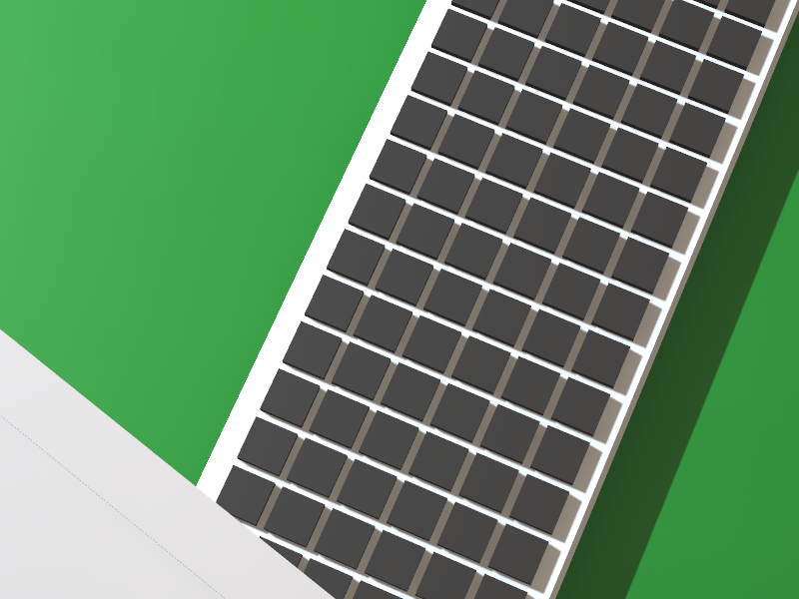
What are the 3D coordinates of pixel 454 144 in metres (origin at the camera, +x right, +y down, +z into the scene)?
(0.020, -0.057, 0.720)

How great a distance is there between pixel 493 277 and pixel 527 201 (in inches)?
1.25

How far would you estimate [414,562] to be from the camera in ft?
2.21

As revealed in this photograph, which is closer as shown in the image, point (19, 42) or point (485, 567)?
point (485, 567)

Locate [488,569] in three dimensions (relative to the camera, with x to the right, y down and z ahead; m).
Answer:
(0.031, 0.093, 0.677)

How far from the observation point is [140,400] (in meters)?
0.71

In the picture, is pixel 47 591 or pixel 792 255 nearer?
pixel 47 591

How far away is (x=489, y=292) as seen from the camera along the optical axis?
2.306 ft

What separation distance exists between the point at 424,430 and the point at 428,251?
0.07m

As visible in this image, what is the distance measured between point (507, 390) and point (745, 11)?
6.78 inches

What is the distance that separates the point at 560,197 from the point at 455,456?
10.4cm

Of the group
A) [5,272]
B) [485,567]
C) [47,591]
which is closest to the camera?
[47,591]

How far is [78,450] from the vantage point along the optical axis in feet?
0.94

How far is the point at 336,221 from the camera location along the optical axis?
0.71m

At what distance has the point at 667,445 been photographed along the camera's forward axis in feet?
2.31

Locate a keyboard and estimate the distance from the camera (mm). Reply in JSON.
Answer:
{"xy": [491, 292], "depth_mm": 703}

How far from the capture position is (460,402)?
2.267ft

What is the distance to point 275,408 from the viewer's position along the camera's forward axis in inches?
27.19
